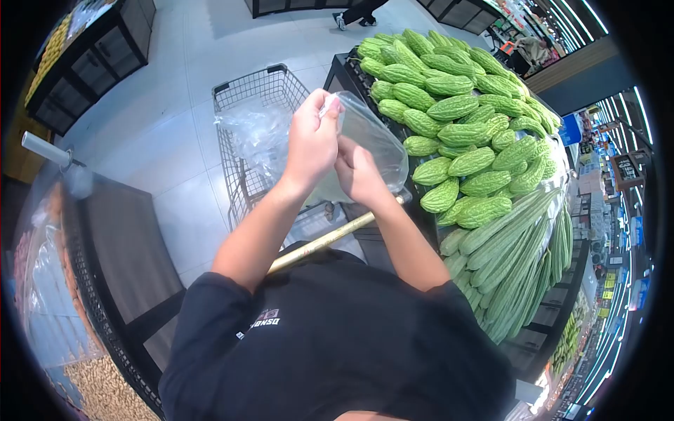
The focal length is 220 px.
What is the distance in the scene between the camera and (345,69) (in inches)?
27.54

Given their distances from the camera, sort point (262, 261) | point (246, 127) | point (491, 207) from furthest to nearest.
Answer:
1. point (246, 127)
2. point (491, 207)
3. point (262, 261)

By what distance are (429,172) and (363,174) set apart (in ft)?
1.15

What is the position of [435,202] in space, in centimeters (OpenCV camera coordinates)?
(30.3, -1.8, 57.0)

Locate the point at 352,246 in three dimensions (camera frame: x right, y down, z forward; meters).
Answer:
(0.153, 0.254, 1.435)

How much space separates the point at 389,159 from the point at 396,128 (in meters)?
0.40

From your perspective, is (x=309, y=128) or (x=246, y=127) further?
(x=246, y=127)

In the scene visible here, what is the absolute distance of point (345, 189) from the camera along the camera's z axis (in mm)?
319

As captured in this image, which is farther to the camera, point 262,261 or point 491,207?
point 491,207

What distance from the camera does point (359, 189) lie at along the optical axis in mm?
308

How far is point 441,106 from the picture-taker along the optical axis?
0.53m

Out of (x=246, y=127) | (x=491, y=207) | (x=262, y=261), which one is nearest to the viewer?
(x=262, y=261)

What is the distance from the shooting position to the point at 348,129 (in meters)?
0.36

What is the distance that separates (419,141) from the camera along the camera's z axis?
567 mm

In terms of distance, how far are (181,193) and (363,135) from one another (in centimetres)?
134.6

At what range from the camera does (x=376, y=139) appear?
317 mm

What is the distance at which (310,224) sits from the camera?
1383 mm

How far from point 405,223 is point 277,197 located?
0.640 ft

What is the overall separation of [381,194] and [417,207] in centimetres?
48.0

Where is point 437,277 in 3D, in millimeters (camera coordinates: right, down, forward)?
(187, 119, 326)

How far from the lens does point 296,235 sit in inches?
53.95

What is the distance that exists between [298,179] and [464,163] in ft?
1.75
